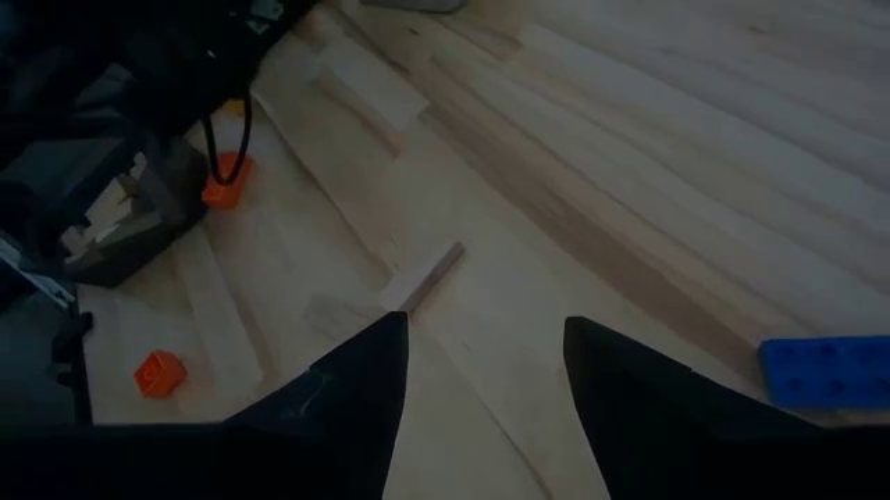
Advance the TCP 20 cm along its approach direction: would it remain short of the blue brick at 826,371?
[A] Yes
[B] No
B
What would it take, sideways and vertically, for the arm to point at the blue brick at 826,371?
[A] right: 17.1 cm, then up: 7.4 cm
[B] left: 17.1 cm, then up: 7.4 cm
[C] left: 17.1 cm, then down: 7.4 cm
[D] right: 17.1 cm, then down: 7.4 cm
D
